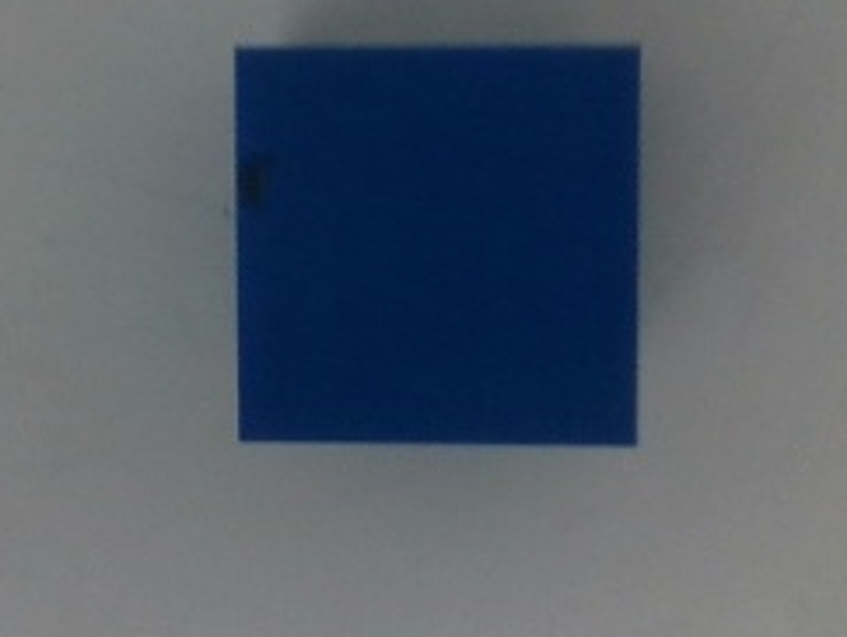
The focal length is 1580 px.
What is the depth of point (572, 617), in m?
0.247
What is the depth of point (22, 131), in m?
0.247
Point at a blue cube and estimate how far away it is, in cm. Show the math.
Position in the image: (432, 159)
Opposite edges: (239, 245), (635, 245)
Span in pixels = 635 − 239 = 396 px
Physical span ≈ 4.8 cm
Depth = focal length × physical span ÷ span in pixels = 1580 × 4.8 ÷ 396 = 19.2 cm
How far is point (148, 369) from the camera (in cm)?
24.9
